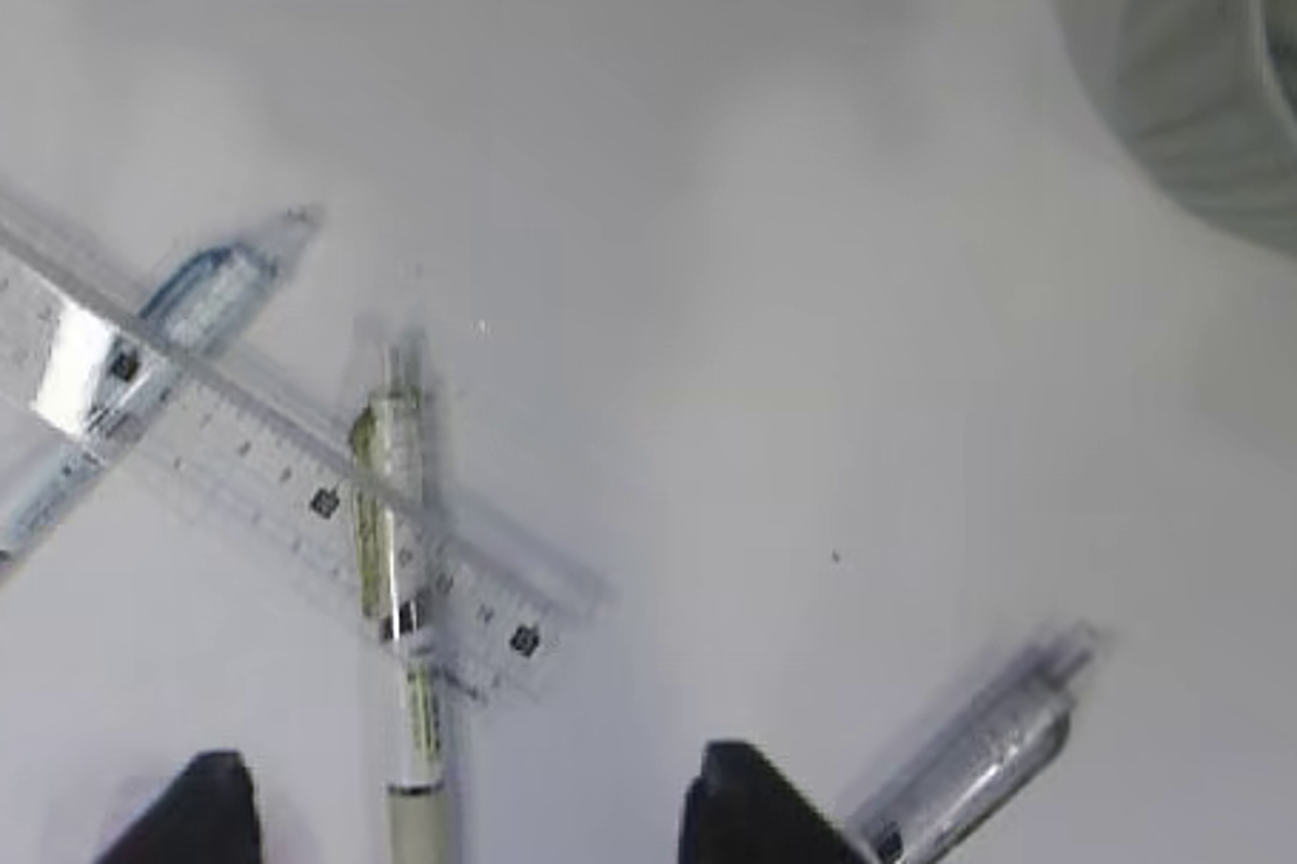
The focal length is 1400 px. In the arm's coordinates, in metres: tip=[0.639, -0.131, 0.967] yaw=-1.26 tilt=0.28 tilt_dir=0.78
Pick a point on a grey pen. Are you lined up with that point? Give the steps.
Grey pen: at (1013, 731)
Spot straight below the gripper: (553, 464)
Error right in the picture: about 0.092 m
Error up in the picture: about -0.050 m
Picture right, in the arm's axes = (cos(yaw), sin(yaw)) = (cos(-1.26), sin(-1.26)) = (0.306, -0.952)
Picture up, in the arm's axes = (-sin(yaw), cos(yaw)) = (0.952, 0.306)
Move = error right * picture right + error up * picture up = 0.092 * (0.306, -0.952) + (-0.050) * (0.952, 0.306) = (-0.019, -0.103) m
Target = tip + move = (0.639, -0.131) + (-0.019, -0.103) = (0.620, -0.234) m
Distance to move = sqrt((-0.019)^2 + (-0.103)^2) = 0.105 m
Lined up (within 0.02 m)? 0.105 >= 0.02, so no
